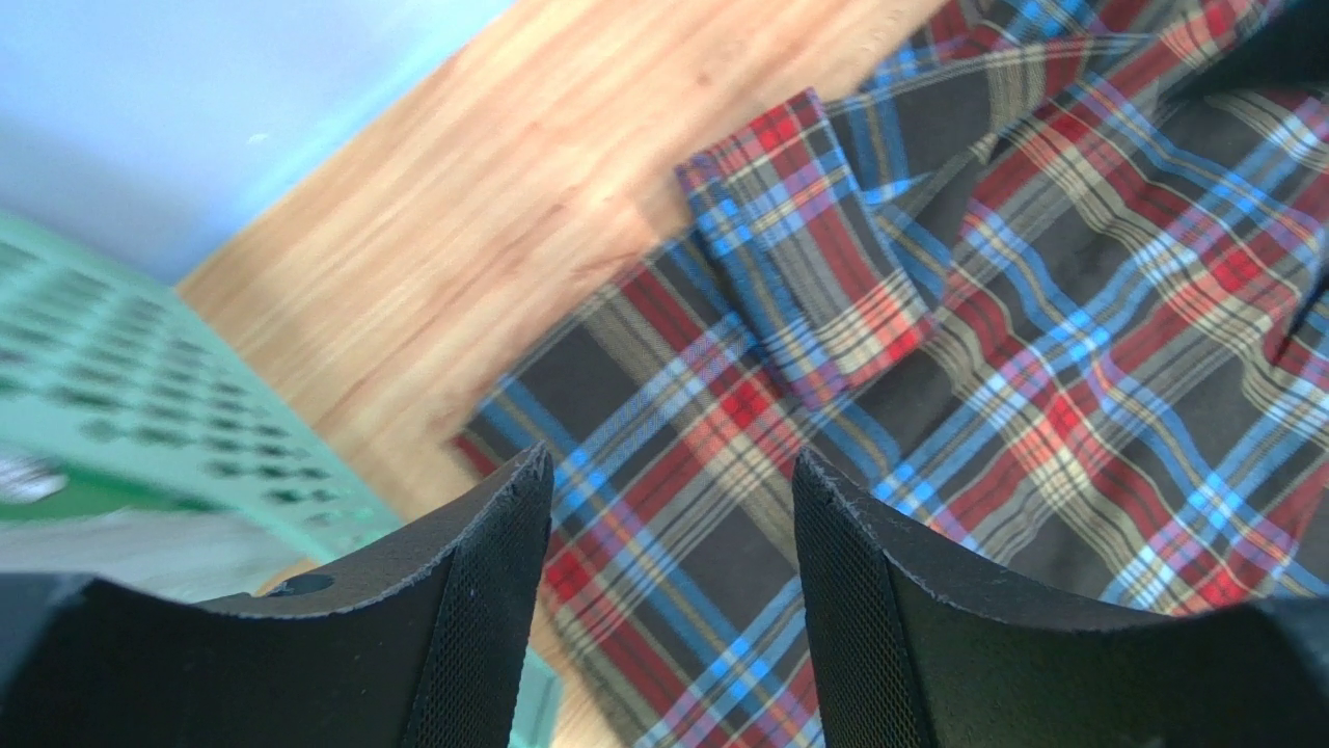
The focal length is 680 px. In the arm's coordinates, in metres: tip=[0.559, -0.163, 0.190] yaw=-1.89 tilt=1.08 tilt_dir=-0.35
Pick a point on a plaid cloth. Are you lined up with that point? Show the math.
Plaid cloth: at (984, 297)
Where the gripper would land, going straight down: (650, 495)
Offset right in the picture: about 0.166 m
Offset up in the picture: about 0.099 m
Picture right, in the arm's axes = (cos(yaw), sin(yaw)) = (cos(-1.89), sin(-1.89)) = (-0.314, -0.949)
Picture up, in the arm's axes = (-sin(yaw), cos(yaw)) = (0.949, -0.314)
Move = offset right * picture right + offset up * picture up = 0.166 * (-0.314, -0.949) + 0.099 * (0.949, -0.314) = (0.042, -0.189) m
New position = tip + move = (0.559, -0.163) + (0.042, -0.189) = (0.601, -0.352) m
Length of the move = sqrt(0.042^2 + (-0.189)^2) = 0.194 m
Lined up (within 0.02 m)? 0.194 >= 0.02, so no
